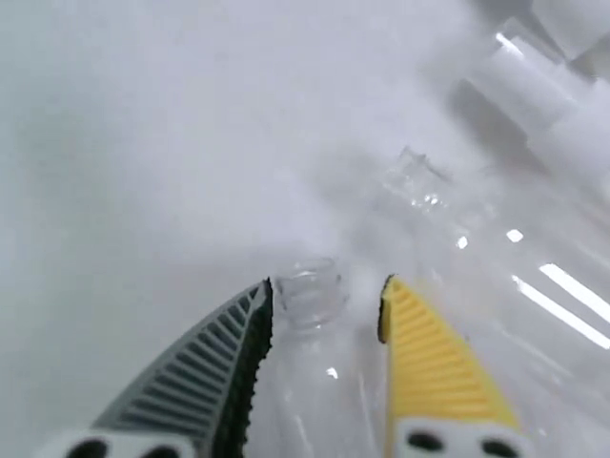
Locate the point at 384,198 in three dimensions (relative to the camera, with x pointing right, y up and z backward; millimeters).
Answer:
(27, 8, -131)

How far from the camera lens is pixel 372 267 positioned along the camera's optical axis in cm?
13.9

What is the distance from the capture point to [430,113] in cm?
12.2

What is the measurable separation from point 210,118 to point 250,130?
13mm

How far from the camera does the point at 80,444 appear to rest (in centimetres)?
7.5

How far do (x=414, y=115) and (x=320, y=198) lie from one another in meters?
0.036

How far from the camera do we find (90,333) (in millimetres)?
161

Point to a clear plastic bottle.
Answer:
(307, 286)

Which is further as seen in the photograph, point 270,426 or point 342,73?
point 270,426

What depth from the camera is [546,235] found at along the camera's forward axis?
128mm

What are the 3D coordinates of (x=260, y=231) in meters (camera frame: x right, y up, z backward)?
(-0.011, -0.002, -0.140)

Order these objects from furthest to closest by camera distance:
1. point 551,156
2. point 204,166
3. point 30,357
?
point 30,357 > point 204,166 > point 551,156

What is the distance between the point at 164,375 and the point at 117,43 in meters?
0.098

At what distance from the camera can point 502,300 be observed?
0.444ft

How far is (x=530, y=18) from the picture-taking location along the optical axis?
113mm

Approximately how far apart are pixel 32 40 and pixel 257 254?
0.097m

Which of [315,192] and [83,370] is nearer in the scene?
[315,192]

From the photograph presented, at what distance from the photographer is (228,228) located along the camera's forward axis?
0.141 metres
